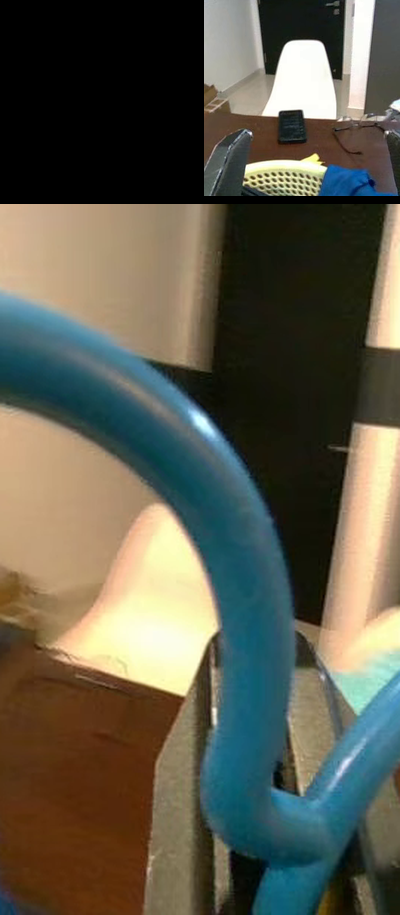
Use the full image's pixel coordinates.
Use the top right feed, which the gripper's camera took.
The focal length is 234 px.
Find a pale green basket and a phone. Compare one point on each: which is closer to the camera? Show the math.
Pale green basket: at (289, 175), depth ≈ 35.8 cm
Phone: at (291, 125), depth ≈ 64.9 cm
Comparison: 35.8 < 64.9
Answer: pale green basket
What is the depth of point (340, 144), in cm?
57.6
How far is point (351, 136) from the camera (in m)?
0.601
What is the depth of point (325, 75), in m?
1.468
